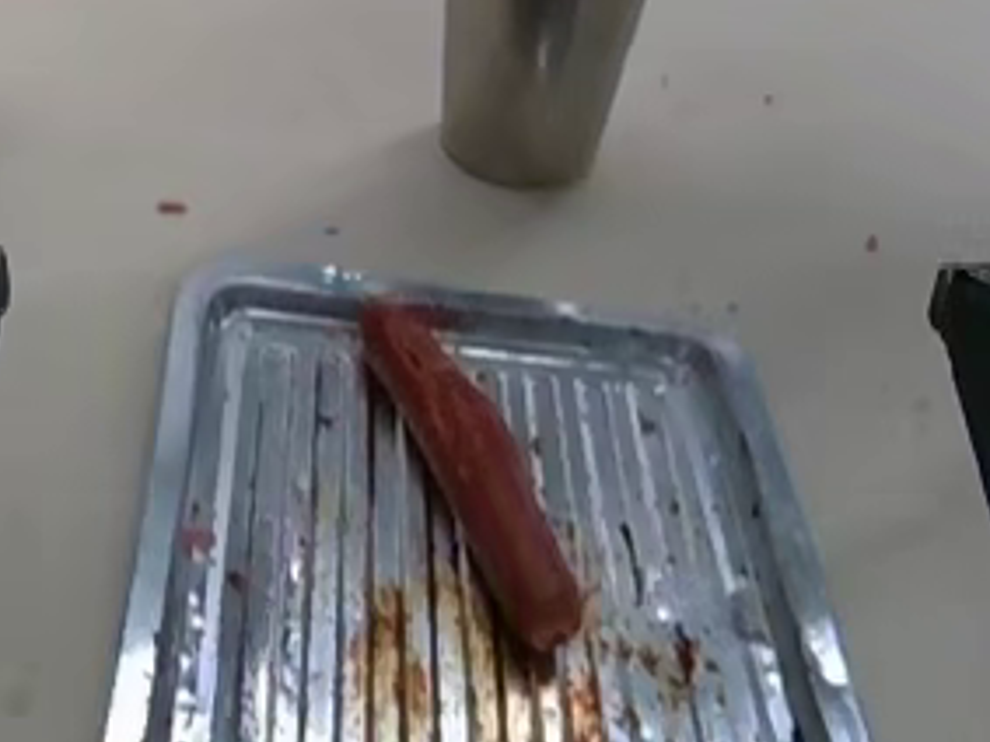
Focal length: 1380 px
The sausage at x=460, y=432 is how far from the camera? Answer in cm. around 29.1 cm
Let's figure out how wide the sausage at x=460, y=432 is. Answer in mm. around 18 mm
